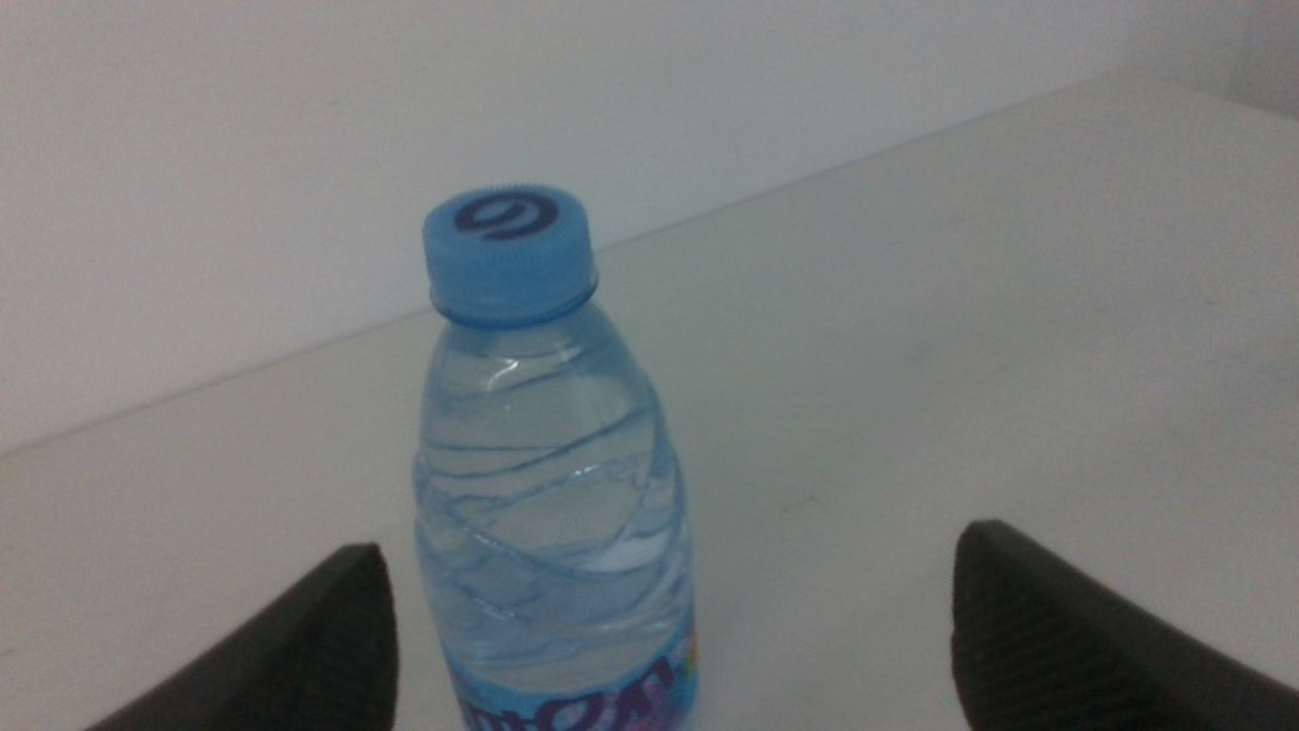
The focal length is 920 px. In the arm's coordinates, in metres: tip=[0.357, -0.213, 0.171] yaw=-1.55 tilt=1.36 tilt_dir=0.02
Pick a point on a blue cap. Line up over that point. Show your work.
Blue cap: at (508, 240)
Going straight down, the gripper lands: below the image
Gap right in the image ≈ -0.029 m
Gap up in the image ≈ 0.078 m
Image right, in the arm's axes = (cos(yaw), sin(yaw)) = (cos(-1.55), sin(-1.55)) = (0.021, -1.000)
Image up, in the arm's axes = (-sin(yaw), cos(yaw)) = (1.000, 0.021)
Move = gap right * image right + gap up * image up = -0.029 * (0.021, -1.000) + 0.078 * (1.000, 0.021) = (0.077, 0.031) m
New position = tip + move = (0.357, -0.213) + (0.077, 0.031) = (0.434, -0.182) m
Distance to move = sqrt(0.077^2 + 0.031^2) = 0.083 m
Lined up before the move (within 0.02 m)? 0.083 >= 0.02, so no
